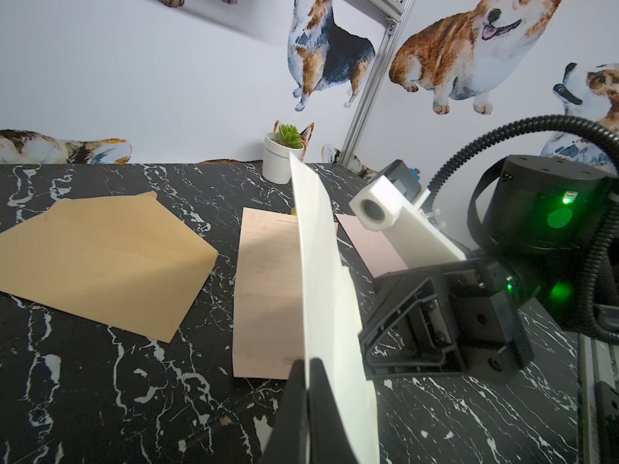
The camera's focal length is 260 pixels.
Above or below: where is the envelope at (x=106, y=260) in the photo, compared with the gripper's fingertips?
above

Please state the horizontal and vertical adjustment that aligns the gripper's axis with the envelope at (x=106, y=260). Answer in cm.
left: 23.3, down: 8.0

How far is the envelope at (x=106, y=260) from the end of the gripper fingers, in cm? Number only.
31.0

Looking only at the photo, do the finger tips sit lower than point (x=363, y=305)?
yes

